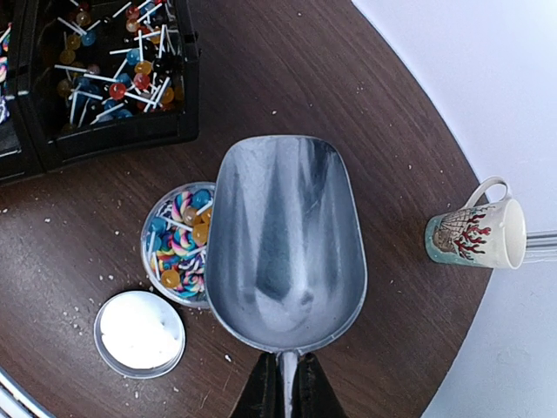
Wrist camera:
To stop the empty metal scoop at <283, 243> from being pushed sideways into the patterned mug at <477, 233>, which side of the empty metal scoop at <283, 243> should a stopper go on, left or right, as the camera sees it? Right.
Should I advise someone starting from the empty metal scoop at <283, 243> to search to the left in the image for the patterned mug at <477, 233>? No.
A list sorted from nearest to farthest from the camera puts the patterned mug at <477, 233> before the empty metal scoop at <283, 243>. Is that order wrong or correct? Wrong.
